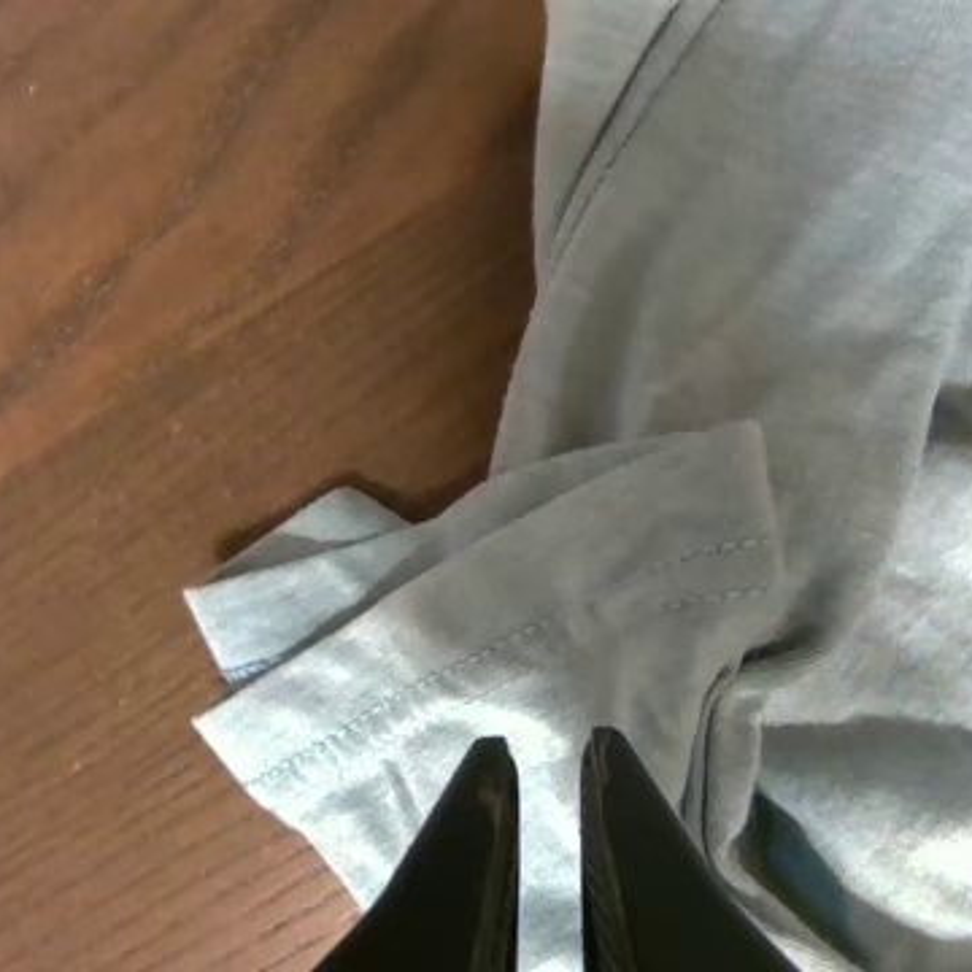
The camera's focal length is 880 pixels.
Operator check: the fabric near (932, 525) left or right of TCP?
right
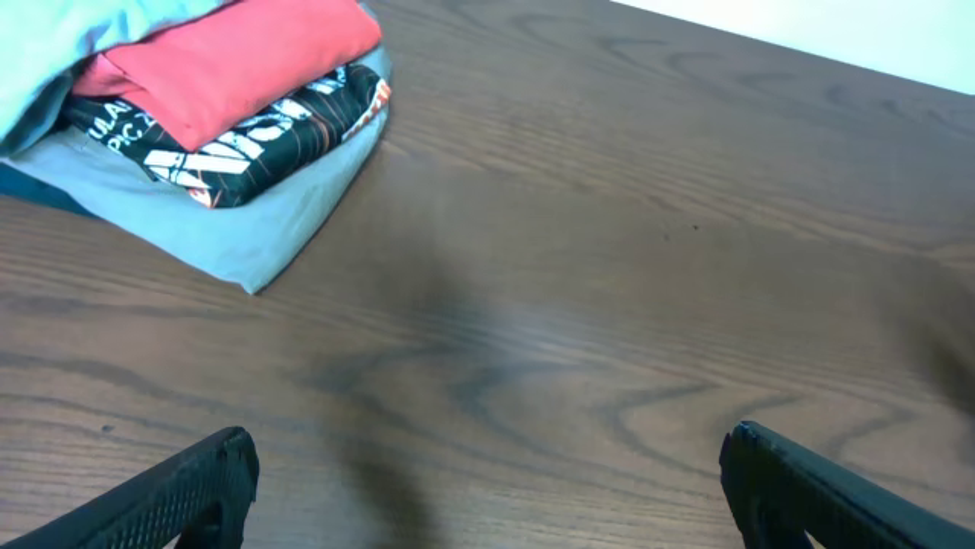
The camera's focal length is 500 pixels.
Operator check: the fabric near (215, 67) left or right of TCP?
left
